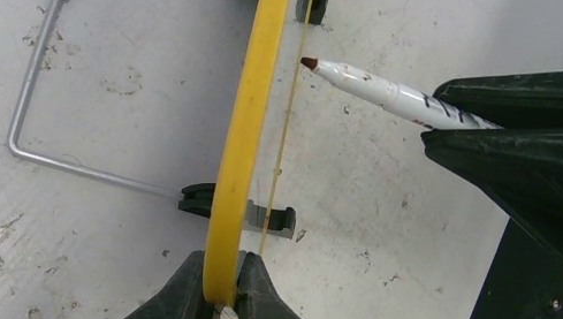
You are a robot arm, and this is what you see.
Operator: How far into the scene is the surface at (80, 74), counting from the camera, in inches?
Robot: The distance between the lens and the surface at (80, 74) is 10.9 in.
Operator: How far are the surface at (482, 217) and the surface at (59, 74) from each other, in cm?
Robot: The distance of the surface at (482, 217) from the surface at (59, 74) is about 33.4 cm.
